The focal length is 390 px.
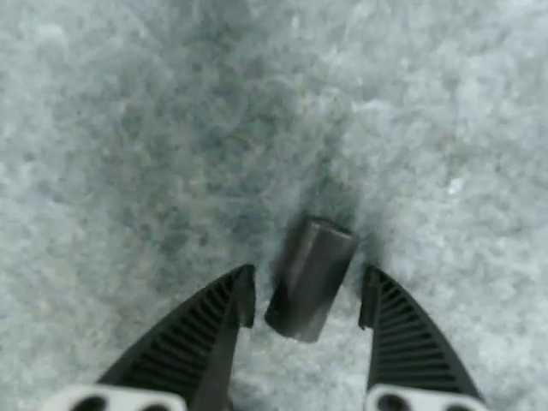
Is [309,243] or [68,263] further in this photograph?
[68,263]

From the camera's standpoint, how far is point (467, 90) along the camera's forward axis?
115 millimetres

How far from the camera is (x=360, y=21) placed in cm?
11.7

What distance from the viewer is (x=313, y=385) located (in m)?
0.128

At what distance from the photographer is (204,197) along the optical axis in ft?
0.419

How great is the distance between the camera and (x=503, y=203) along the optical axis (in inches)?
4.55

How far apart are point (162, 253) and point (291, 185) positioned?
50 mm

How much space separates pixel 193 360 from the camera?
8.5cm

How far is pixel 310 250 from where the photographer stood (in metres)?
0.115

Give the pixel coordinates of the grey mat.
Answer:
(129, 128)

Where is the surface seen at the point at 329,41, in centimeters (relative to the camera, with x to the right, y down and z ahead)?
(1.4, -5.1, 11.9)

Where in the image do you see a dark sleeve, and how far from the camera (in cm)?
[312, 261], 11.5 cm

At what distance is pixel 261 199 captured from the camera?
0.125m

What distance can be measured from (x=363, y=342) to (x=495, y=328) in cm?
4.0

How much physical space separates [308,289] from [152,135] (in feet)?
0.235

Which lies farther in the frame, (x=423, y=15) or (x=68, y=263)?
(x=68, y=263)

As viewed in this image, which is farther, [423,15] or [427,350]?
[423,15]

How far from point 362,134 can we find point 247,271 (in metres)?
0.055

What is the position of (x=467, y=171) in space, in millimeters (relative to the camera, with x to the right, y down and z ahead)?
(55, -10, 116)
